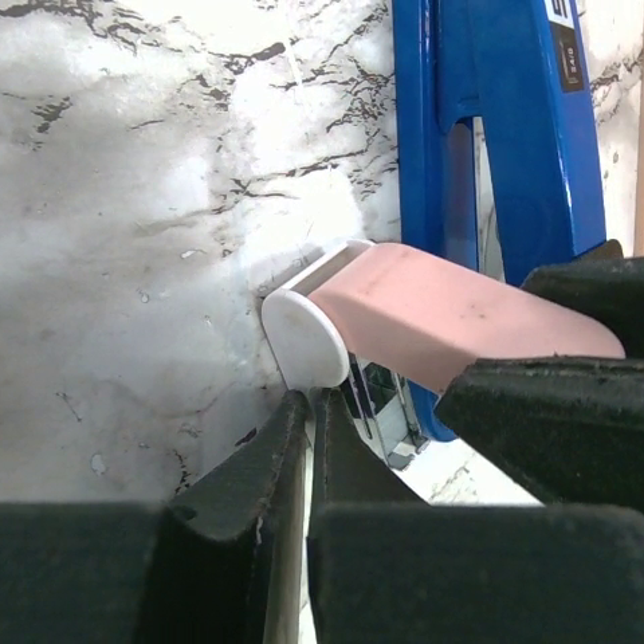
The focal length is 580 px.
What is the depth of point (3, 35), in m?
0.092
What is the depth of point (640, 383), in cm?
8.0
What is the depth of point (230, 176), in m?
0.127
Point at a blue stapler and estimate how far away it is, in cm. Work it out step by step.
Pixel: (487, 52)
Edge pixels: (399, 144), (594, 136)
Size in pixels = √((594 − 399)² + (144 − 136)²) = 195 px
Real size ≈ 5.1 cm
Distance = focal length × real size / size in pixels = 580 × 5.1 / 195 = 15.2 cm
